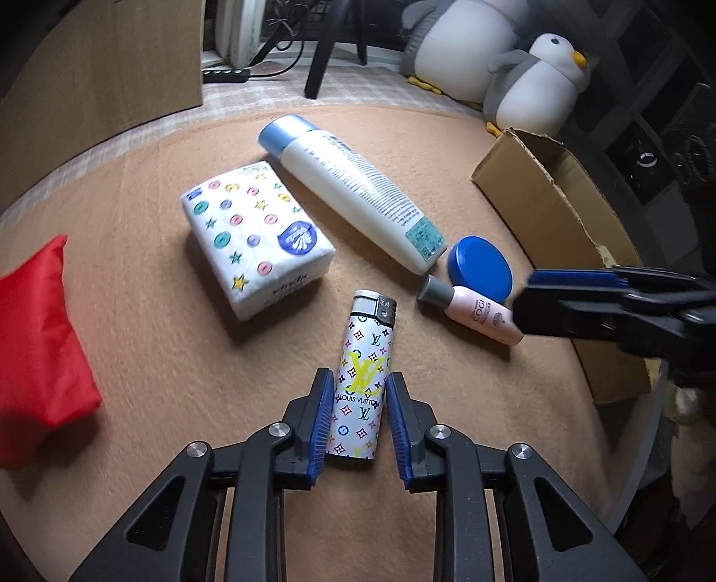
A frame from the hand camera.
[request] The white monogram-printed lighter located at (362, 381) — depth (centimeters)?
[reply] About 11.7 cm.
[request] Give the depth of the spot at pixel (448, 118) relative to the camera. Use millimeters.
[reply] About 275 mm.
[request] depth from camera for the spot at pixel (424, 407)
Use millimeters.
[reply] About 96 mm.
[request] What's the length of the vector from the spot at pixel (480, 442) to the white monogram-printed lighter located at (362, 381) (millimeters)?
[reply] About 83 mm.
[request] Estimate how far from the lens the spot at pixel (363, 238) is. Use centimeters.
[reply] About 16.2 cm.
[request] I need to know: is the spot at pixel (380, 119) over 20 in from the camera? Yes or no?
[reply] No.
